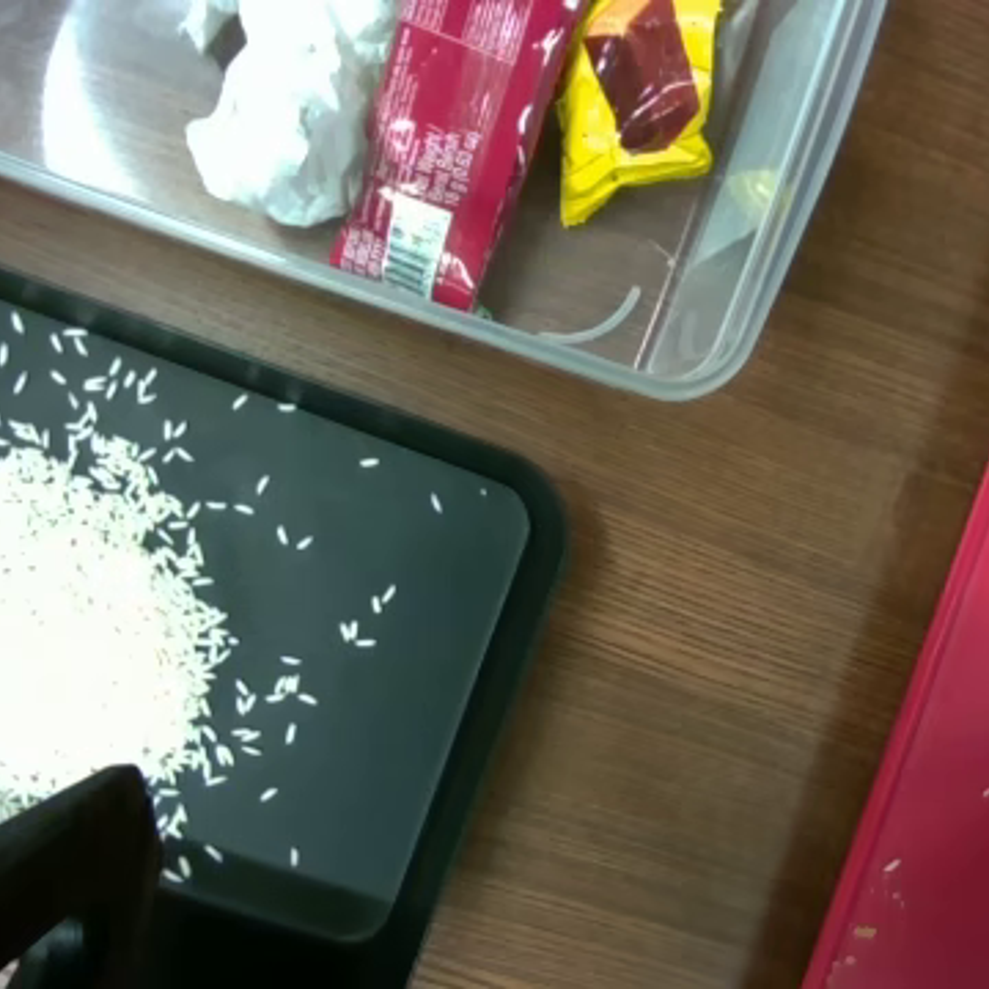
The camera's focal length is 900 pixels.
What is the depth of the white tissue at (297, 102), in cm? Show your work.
Actual size ~ 3.8 cm
Edges: (225, 87), (367, 118)
Size in the image = sqrt((367 - 225)**2 + (118 - 87)**2) = 145 px
Distance from the camera = focal length * actual size / size in the image = 900 * 3.8 / 145 = 23.6 cm
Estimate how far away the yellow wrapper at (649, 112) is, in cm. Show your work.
Actual size ~ 4.6 cm
Edges: (559, 112), (707, 112)
Size in the image = 707 - 559 = 148 px
Distance from the camera = focal length * actual size / size in the image = 900 * 4.6 / 148 = 28.0 cm
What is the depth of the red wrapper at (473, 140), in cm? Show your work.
Actual size ~ 4.6 cm
Edges: (376, 110), (531, 158)
Size in the image = sqrt((531 - 376)**2 + (158 - 110)**2) = 162 px
Distance from the camera = focal length * actual size / size in the image = 900 * 4.6 / 162 = 25.6 cm
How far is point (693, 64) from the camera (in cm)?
25.7
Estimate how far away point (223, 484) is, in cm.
28.8
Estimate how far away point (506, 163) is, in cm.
25.9
